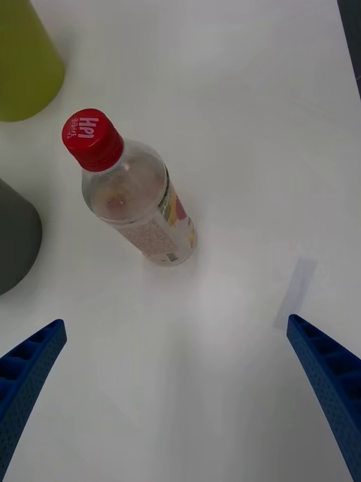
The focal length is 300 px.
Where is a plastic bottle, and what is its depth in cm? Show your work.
Location: (135, 195)
Edges: (102, 219), (157, 153)
Apparent size = √((157 − 102)² + (219 − 153)²) = 86 px
Real size ≈ 6.4 cm
Distance from the camera = focal length × real size ÷ apparent size = 300 × 6.4 ÷ 86 = 22.3 cm
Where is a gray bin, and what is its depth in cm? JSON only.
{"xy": [15, 237], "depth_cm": 35.6}
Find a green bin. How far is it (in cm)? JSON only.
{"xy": [22, 60], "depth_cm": 40.8}
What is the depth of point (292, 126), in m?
0.369
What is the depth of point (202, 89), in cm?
41.6
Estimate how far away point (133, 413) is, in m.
0.317
